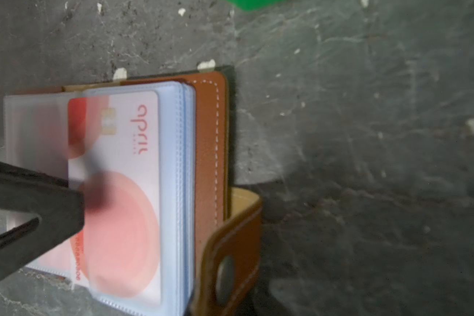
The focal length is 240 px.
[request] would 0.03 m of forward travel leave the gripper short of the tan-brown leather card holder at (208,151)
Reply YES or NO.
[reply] NO.
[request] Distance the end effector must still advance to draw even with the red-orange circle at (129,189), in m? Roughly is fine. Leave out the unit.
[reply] 0.02
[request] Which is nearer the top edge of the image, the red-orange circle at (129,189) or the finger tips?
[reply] The red-orange circle at (129,189).
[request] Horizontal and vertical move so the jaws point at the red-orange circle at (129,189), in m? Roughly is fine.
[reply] 0.04 left, then 0.02 up
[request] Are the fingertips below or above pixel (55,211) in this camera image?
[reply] Below.
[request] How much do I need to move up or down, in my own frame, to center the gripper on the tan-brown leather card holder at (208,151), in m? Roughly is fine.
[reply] 0.04 up
